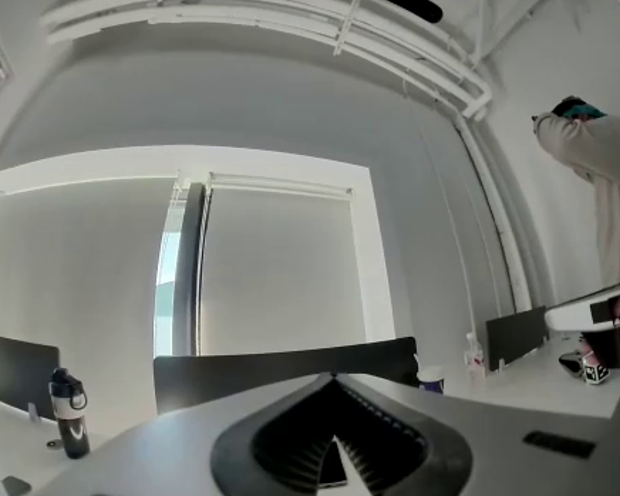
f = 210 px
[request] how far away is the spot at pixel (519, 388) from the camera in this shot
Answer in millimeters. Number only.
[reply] 448
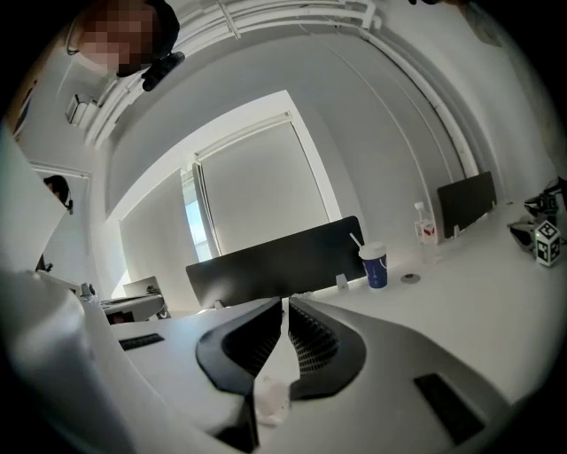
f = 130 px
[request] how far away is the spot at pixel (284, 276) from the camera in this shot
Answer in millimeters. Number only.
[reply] 480
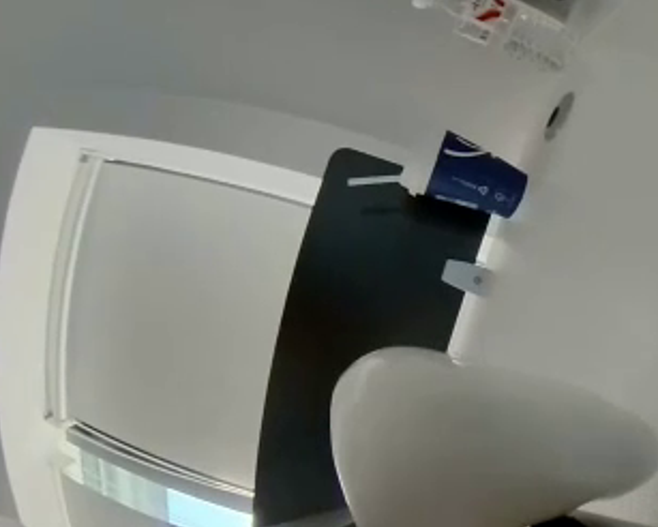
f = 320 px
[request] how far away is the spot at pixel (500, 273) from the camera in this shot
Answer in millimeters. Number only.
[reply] 347
